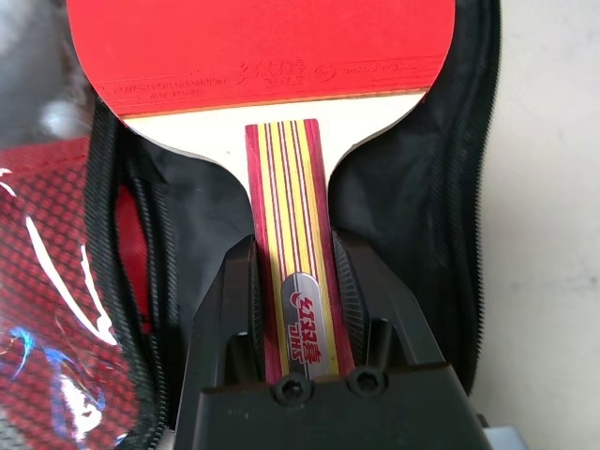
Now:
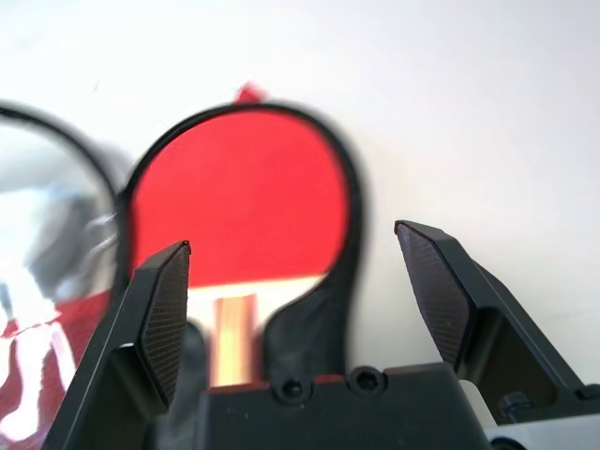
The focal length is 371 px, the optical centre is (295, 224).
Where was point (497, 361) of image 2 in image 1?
on the gripper
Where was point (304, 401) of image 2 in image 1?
on the gripper
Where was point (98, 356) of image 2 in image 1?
on the gripper
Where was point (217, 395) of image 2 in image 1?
on the gripper
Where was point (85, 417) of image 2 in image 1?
on the gripper
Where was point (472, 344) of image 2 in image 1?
on the gripper
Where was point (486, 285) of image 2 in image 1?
on the gripper
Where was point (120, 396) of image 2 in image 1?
on the gripper
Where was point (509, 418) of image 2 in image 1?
on the gripper
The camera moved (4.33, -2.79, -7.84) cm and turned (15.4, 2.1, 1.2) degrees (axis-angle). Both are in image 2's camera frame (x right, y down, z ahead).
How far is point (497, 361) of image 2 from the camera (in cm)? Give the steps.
Match in image 1: it moves with the camera, so can't triangulate
Estimated depth ≈ 8.3 cm
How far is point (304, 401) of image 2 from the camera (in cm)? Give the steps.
Match in image 1: it moves with the camera, so can't triangulate
Estimated depth ≈ 6.0 cm
